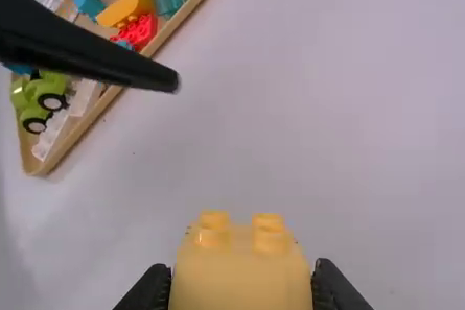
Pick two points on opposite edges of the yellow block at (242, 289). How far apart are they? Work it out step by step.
True size ≈ 3.0 cm
Edge pixels: (172, 285), (310, 293)
Size in pixels = √((310 − 172)² + (293 − 285)²) = 138 px
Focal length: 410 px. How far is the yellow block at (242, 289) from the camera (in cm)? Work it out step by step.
Depth = focal length × true size / size in pixels = 410 × 3.0 / 138 = 8.9 cm
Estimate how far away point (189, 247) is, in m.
0.099
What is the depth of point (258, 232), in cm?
10.6
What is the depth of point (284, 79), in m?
0.295
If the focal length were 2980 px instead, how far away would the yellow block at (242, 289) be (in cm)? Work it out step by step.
Depth = focal length × true size / size in pixels = 2980 × 3.0 / 138 = 64.8 cm
